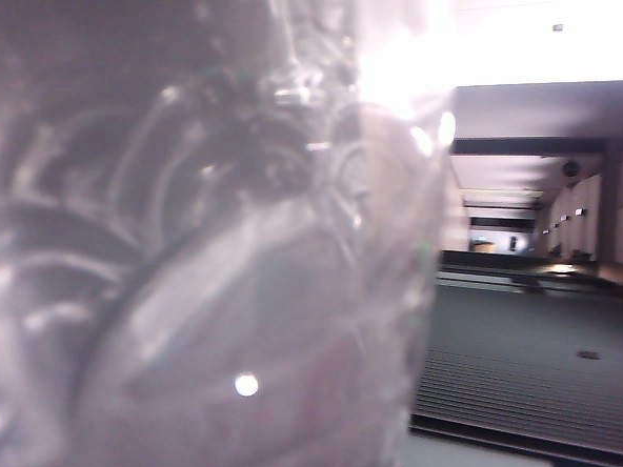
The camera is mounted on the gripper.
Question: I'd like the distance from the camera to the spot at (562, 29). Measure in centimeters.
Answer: 392 cm, roughly.

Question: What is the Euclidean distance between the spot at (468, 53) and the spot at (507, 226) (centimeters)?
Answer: Around 342 cm.

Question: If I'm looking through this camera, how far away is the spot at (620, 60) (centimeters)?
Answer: 386 cm from the camera.

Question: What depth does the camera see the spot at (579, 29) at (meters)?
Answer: It's roughly 3.88 m from the lens.

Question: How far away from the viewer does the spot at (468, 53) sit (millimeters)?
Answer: Roughly 4207 mm.

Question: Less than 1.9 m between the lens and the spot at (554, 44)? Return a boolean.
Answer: False

